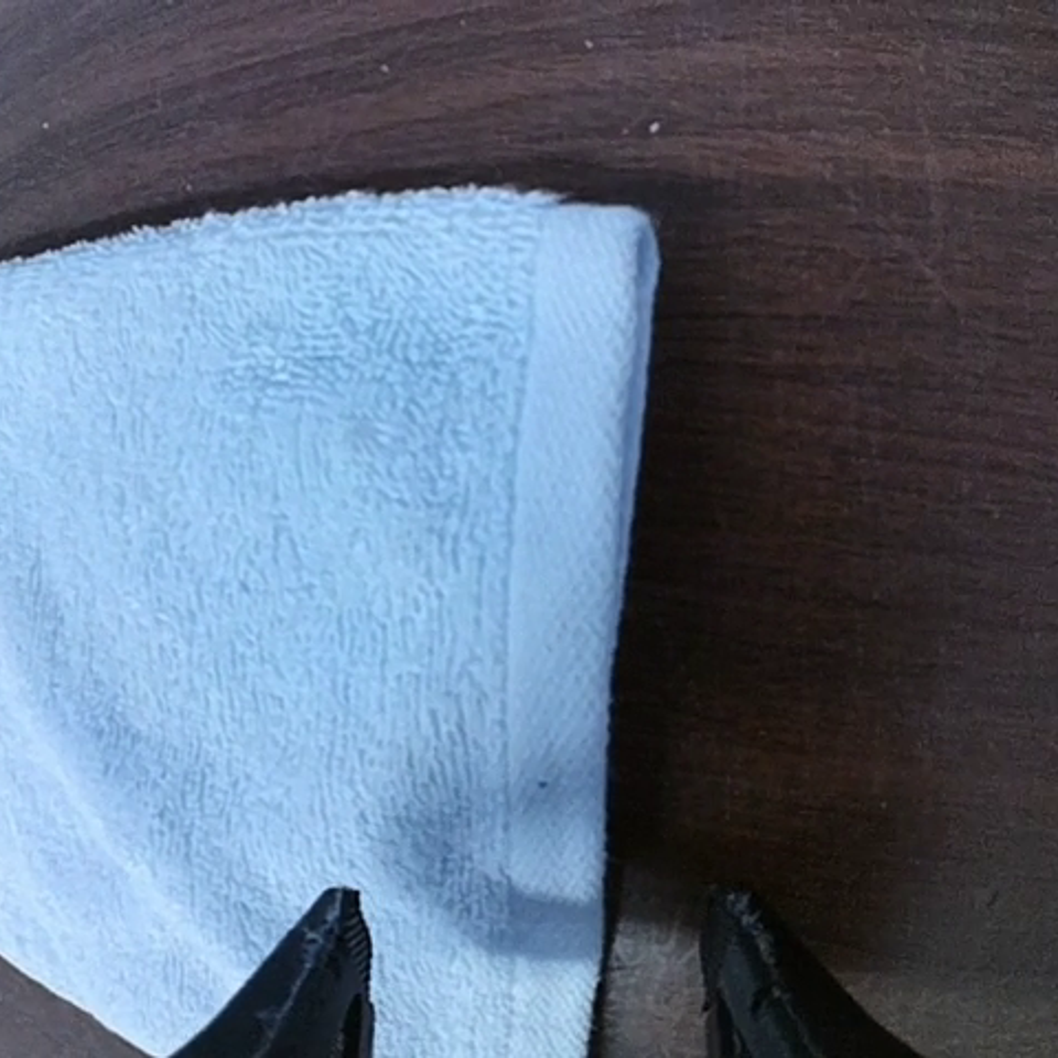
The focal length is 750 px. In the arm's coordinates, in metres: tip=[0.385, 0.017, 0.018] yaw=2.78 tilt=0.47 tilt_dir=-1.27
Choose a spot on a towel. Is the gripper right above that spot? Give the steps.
Towel: pixel (217, 523)
Spot straight below the gripper: (537, 924)
Offset right in the picture ≈ -0.046 m
Offset up in the picture ≈ 0.055 m
Picture right, in the arm's axes = (cos(yaw), sin(yaw)) = (cos(2.78), sin(2.78)) = (-0.935, 0.354)
Picture up, in the arm's axes = (-sin(yaw), cos(yaw)) = (-0.354, -0.935)
Move = offset right × picture right + offset up × picture up = -0.046 × (-0.935, 0.354) + 0.055 × (-0.354, -0.935) = (0.024, -0.068) m
New position = tip + move = (0.385, 0.017) + (0.024, -0.068) = (0.409, -0.051) m
Distance to move = √(0.024² + (-0.068)²) = 0.072 m
Lined up (within 0.02 m)? 0.072 ≥ 0.02, so no
